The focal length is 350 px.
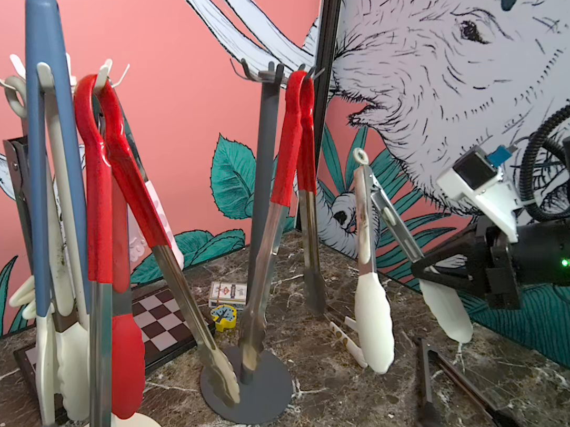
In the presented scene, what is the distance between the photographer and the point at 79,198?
0.671 feet

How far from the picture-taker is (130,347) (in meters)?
0.26

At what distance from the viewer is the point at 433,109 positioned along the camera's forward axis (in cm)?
80.0

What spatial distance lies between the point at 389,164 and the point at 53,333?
79.5cm

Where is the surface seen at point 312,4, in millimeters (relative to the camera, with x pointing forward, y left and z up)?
(883, -54, 456)

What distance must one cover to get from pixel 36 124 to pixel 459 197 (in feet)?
1.27

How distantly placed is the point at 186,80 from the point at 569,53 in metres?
0.64

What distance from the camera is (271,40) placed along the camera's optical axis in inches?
32.73

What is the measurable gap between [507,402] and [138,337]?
1.860 feet

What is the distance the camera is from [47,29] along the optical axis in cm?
17.8

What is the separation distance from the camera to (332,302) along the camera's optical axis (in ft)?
2.42

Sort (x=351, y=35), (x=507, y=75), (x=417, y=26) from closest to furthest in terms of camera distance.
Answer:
(x=507, y=75) < (x=417, y=26) < (x=351, y=35)

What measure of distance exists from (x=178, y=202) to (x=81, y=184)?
573mm

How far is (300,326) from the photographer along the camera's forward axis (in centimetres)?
65.8

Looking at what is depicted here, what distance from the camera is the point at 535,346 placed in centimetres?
76.2

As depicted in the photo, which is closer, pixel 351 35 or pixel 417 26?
pixel 417 26

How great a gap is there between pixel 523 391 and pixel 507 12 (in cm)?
58.2

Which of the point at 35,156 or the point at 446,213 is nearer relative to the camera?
the point at 35,156

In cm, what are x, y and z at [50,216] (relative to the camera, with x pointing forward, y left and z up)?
(20.9, 15.3, -0.2)

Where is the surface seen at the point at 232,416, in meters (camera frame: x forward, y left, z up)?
(0.466, 0.074, -0.264)

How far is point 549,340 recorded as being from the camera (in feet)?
2.43

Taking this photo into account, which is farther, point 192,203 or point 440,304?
point 192,203

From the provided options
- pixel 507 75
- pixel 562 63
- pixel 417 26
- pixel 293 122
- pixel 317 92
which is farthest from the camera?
pixel 317 92
